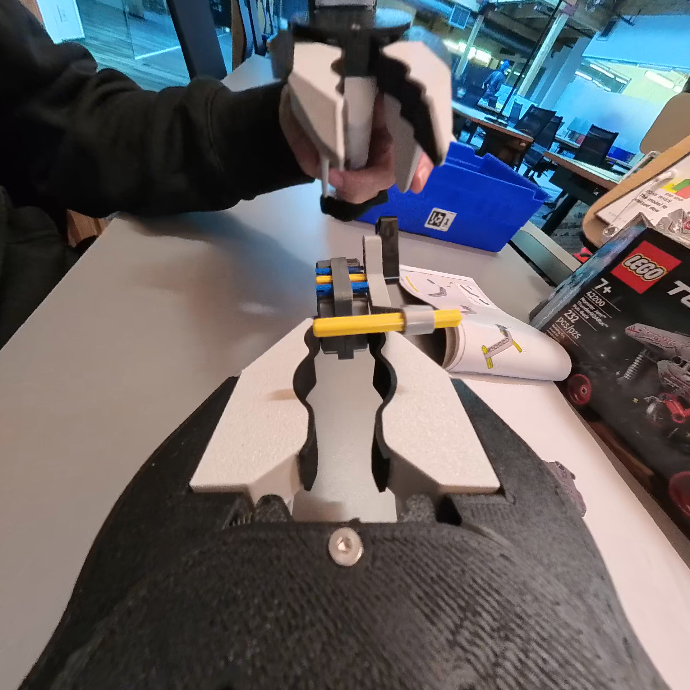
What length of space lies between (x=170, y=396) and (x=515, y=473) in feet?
0.595

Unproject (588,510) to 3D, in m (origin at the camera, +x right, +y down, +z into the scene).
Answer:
(0.167, 0.114, 0.199)

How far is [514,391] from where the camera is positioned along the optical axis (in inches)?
10.19

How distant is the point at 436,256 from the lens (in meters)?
0.421

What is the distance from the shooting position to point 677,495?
0.211m

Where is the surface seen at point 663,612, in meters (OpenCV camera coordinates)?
(0.183, 0.154, 0.167)

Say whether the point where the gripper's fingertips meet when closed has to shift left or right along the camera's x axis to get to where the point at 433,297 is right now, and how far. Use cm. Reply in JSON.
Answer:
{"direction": "right", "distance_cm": 9.8}

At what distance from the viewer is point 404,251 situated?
40.6cm

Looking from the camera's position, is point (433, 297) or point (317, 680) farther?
point (433, 297)

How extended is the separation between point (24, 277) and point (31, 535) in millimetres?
188

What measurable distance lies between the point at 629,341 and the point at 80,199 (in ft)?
1.507

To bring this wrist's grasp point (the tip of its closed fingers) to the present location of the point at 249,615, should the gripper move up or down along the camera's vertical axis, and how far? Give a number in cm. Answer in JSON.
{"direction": "down", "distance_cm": 5.4}

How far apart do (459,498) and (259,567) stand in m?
0.041

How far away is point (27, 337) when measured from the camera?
0.175 metres

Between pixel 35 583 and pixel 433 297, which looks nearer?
pixel 35 583

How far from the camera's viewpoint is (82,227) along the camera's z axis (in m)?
0.639

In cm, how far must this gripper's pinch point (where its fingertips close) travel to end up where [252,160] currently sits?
18.8

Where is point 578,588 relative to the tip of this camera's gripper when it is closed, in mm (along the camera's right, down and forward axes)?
(39, 55, -104)

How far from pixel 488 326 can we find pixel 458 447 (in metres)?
0.214

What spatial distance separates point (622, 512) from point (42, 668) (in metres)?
0.299

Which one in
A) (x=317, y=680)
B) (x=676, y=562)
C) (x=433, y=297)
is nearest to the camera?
(x=317, y=680)

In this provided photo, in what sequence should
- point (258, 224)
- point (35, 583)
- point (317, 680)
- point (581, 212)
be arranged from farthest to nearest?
point (581, 212), point (258, 224), point (35, 583), point (317, 680)

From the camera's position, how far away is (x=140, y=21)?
3.873 meters

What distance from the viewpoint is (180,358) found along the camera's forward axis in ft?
0.640

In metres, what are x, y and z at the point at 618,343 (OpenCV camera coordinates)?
(0.227, -0.001, 0.240)

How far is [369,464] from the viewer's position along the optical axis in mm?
181

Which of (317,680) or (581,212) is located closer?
(317,680)
